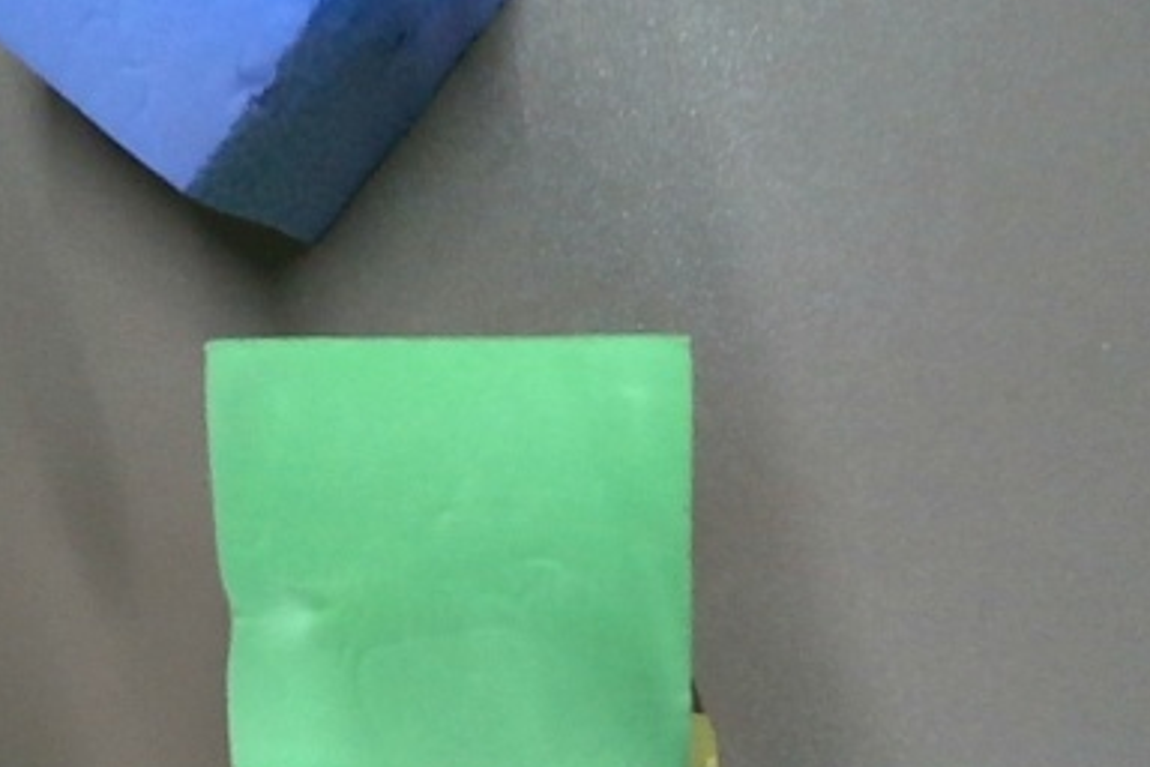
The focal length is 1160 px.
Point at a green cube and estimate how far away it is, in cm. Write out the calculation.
Position in the image: (453, 519)
Edge pixels: (223, 569), (690, 569)
Size in pixels = 690 - 223 = 467 px
Physical size ≈ 5.9 cm
Distance = focal length * physical size / size in pixels = 1160 * 5.9 / 467 = 14.7 cm
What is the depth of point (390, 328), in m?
0.202
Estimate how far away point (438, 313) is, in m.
0.201
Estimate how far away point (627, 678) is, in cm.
14.7
